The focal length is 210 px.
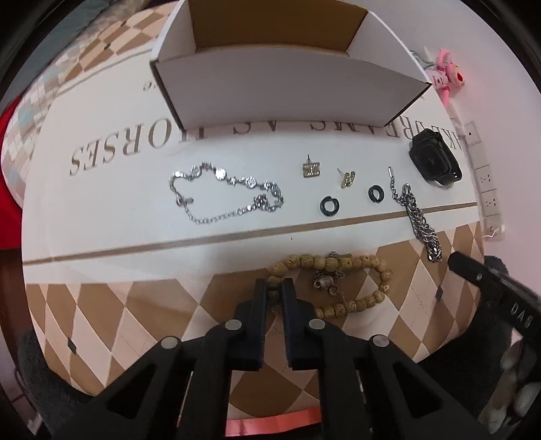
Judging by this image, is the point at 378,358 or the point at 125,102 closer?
the point at 378,358

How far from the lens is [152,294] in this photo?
0.120 metres

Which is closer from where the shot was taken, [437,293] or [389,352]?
[389,352]

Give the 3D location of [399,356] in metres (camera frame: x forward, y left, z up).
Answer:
(0.053, -0.045, -0.045)

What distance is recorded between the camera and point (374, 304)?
136 millimetres

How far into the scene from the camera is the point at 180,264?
0.125 metres

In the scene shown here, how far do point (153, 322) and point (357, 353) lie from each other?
0.129 meters

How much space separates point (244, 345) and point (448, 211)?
0.227m

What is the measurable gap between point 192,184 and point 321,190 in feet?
0.294

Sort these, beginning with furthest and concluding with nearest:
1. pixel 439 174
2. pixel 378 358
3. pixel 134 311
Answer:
pixel 439 174
pixel 134 311
pixel 378 358

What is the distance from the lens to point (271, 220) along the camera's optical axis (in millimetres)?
136

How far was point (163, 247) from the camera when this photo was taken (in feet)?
0.410

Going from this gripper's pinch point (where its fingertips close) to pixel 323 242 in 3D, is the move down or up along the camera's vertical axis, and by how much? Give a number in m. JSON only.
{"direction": "up", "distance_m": 0.026}

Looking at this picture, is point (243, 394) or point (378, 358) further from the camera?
point (243, 394)

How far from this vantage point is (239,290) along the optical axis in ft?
0.422

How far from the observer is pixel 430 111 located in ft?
0.577

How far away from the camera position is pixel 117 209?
122 millimetres

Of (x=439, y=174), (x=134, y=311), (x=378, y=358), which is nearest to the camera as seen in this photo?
(x=378, y=358)

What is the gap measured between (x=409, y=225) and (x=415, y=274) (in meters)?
0.043

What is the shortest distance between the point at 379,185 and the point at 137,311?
208 mm

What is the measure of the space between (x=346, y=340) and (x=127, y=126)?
0.209 metres

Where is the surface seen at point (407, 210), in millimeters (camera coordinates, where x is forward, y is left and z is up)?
(151, -117, 17)

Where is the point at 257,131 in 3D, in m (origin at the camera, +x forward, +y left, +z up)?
(0.141, 0.011, 0.073)

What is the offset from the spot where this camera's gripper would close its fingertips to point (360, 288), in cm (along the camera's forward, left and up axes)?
(0.8, -6.5, -0.8)

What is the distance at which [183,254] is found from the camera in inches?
4.97

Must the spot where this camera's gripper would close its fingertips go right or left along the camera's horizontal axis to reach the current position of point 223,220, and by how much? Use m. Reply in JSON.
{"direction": "left", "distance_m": 0.031}

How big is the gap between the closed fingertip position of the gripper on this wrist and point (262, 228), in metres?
0.036
